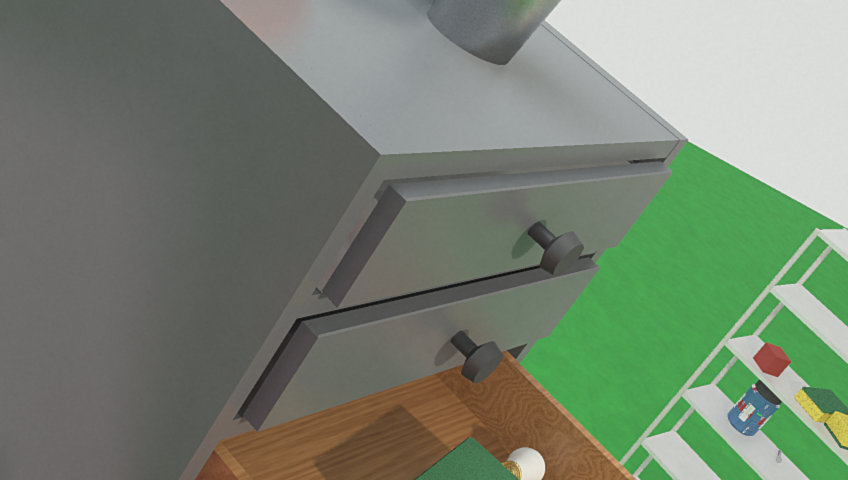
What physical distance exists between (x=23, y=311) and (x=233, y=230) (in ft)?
0.542

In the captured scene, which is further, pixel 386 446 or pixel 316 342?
pixel 386 446

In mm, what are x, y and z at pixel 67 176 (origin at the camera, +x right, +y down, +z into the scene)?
(-187, -33, 632)

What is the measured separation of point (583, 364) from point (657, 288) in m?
0.842

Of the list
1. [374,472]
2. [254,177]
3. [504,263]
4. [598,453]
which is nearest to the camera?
[254,177]

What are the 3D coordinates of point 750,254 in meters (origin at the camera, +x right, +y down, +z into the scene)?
(1.331, 0.059, 4.904)

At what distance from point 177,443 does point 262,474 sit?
118 mm

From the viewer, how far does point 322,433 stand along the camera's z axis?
77.5 cm

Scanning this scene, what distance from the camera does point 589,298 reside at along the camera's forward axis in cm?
369.3

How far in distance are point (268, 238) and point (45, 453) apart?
20.8 centimetres

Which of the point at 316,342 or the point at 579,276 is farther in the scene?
the point at 579,276

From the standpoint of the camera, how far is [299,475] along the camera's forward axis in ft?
2.395

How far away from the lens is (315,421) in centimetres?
78.1

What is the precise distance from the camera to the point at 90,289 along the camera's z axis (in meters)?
0.630

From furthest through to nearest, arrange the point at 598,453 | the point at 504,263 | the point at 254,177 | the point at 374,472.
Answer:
the point at 598,453 → the point at 374,472 → the point at 504,263 → the point at 254,177

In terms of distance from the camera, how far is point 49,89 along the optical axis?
0.634m

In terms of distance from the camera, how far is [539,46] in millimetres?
802

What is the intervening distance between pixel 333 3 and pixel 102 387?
238mm

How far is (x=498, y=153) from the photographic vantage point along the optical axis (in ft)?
1.992

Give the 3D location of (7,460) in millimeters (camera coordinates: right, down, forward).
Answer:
(-236, 125, 681)

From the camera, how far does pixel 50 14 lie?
62.8cm

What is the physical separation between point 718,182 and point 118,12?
16.846 ft
